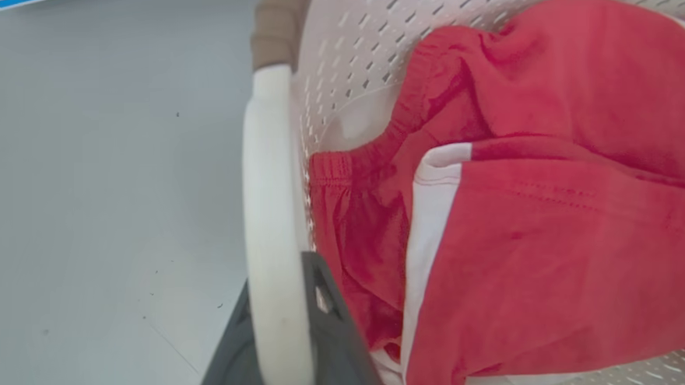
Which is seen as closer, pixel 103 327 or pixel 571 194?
pixel 571 194

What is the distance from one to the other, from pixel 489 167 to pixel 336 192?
0.225 feet

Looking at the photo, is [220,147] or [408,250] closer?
[408,250]

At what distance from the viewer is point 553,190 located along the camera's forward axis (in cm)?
16.2

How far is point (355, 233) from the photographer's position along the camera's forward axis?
0.198 metres

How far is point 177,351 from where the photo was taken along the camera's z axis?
0.222 meters

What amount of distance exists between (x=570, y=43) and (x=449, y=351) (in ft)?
0.475

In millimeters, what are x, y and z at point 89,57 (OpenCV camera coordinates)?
(-154, -84, 217)

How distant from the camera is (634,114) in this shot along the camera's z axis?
18.0 centimetres

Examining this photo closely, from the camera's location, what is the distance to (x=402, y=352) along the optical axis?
0.188m

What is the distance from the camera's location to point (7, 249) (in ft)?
0.690

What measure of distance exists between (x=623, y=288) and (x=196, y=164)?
22.2 cm

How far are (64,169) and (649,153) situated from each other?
1.010 feet

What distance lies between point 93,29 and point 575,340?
1.008 feet

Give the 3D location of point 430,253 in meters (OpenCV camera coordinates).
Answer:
(0.038, 0.027, 0.174)

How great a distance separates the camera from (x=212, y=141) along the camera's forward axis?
0.225 meters

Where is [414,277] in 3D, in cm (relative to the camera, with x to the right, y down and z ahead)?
(3.3, 3.9, 17.8)

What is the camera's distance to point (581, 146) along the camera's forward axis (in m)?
0.172

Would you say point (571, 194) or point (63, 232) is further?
point (63, 232)

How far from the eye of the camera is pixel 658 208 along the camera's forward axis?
0.168m

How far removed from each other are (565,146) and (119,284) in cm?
24.6
